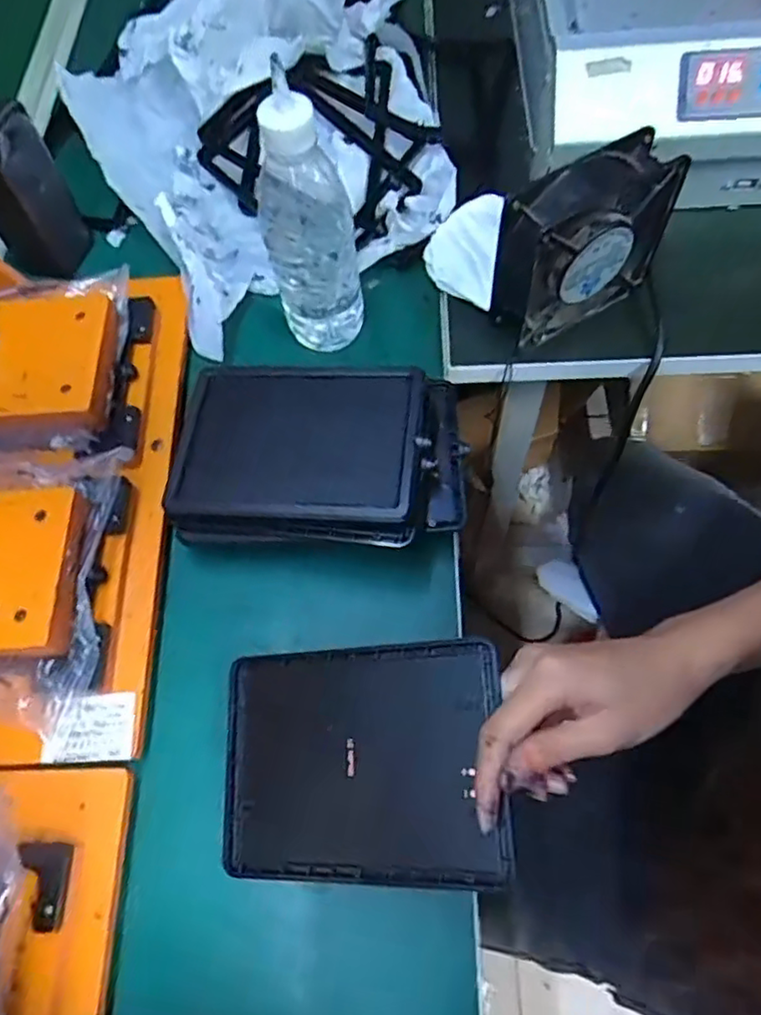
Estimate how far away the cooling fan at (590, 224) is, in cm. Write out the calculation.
Edge pixels: (494, 271), (691, 163)
Physical size ≈ 15.9 cm
Size in pixels = √((691 - 494)² + (271 - 163)²) = 225 px
Focal length ≈ 650 px
Distance = focal length × physical size / size in pixels = 650 × 15.9 / 225 = 45.9 cm
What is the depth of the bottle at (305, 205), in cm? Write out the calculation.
Edge pixels: (280, 88), (333, 351)
Physical size ≈ 18.5 cm
Size in pixels = √((333 - 280)² + (351 - 88)²) = 268 px
Distance = focal length × physical size / size in pixels = 650 × 18.5 / 268 = 44.9 cm
